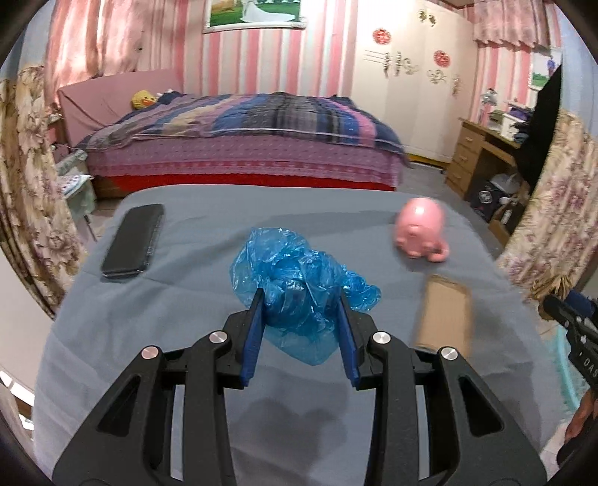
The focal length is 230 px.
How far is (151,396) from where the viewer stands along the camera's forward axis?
0.043 meters

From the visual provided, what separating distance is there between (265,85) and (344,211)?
2905 mm

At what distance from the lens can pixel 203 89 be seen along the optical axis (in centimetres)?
245.9

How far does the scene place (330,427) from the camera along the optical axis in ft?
0.474

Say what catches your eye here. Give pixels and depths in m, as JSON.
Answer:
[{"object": "blue bag", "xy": [299, 288], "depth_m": 0.109}]

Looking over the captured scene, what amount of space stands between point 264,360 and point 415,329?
0.551ft

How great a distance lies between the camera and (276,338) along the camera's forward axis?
0.117 metres

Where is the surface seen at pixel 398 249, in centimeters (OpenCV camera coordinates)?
(15.4, 1.7, 33.0)

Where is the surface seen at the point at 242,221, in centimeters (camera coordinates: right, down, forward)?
(-8.4, -2.5, 34.1)

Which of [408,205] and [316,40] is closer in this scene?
[408,205]

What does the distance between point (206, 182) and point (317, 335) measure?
49.35 inches

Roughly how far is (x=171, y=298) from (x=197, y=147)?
107.9 centimetres

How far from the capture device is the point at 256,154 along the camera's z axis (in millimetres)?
1112

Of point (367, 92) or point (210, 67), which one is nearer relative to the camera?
point (367, 92)

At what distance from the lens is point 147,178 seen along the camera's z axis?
1.160m

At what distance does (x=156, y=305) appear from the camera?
21.9 cm

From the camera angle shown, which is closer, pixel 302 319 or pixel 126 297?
pixel 302 319

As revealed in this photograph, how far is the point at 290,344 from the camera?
4.59 inches
